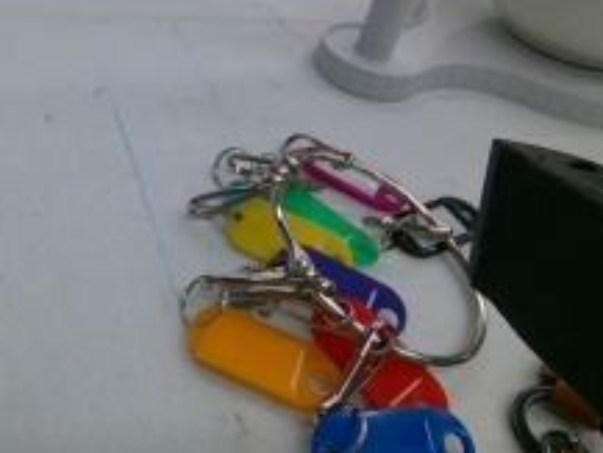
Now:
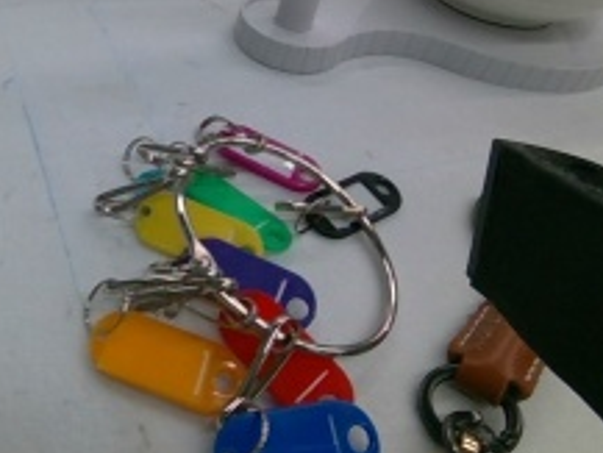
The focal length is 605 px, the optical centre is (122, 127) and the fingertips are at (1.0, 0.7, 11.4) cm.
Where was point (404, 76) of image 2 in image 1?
[483, 110]
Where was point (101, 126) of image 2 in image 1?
[190, 136]
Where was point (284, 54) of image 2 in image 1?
[365, 80]
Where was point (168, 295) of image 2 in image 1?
[264, 294]
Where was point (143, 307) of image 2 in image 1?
[238, 304]
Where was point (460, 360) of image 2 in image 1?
[553, 382]
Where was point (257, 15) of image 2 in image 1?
[338, 42]
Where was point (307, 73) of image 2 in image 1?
[386, 101]
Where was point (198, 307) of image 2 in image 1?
[293, 307]
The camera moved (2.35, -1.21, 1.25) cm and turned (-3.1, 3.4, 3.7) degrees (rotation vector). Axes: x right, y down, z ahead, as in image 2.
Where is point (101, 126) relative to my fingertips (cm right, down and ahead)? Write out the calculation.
In image 1: (190, 136)
Lens distortion: small
Without the rotation = (190, 136) rotated by (3.1, -3.4, -3.7) degrees = (153, 100)
Parallax in x = 153 − 101 = 52 px
Pixels from centre = 153 − 122 = 31 px
Depth = (focal length × move right − pixels from centre × move ahead) / parallax = (605 × 2.35 − 31 × 1.25) / 52 = (1421.75 − 38.75) / 52 = 1383 / 52 = 26.6 cm
Right of the camera = (x − centre x) × depth / focal length = (101 − 122) × 26.6 / 605 = -0.9 cm
Down from the camera = (y − centre y) × depth / focal length = (126 − 127) × 26.6 / 605 = 0.0 cm
Offset = (right, down, depth) − fingertips = (-0.9, 0.0, 26.6) − (1.0, 0.7, 11.4) = (-1.9, -0.7, 15.2) cm
Is that point where the fingertips would close? no
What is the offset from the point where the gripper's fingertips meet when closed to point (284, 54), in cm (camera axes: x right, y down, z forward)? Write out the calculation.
In image 1: (365, 80)
Lens distortion: small
Without the rotation = (365, 80) rotated by (3.1, -3.4, -3.7) degrees = (321, 34)
Parallax in x = 321 − 284 = 37 px
Pixels from centre = 321 − 122 = 199 px
Depth = (focal length × move right − pixels from centre × move ahead) / parallax = (605 × 2.35 − 199 × 1.25) / 37 = (1421.75 − 248.75) / 37 = 1173 / 37 = 31.7 cm
Right of the camera = (x − centre x) × depth / focal length = (284 − 122) × 31.7 / 605 = 8.5 cm
Down from the camera = (y − centre y) × depth / focal length = (54 − 127) × 31.7 / 605 = -3.8 cm
Offset = (right, down, depth) − fingertips = (8.5, -3.8, 31.7) − (1.0, 0.7, 11.4) = (7.5, -4.5, 20.3) cm
Is that point where the fingertips would close? no
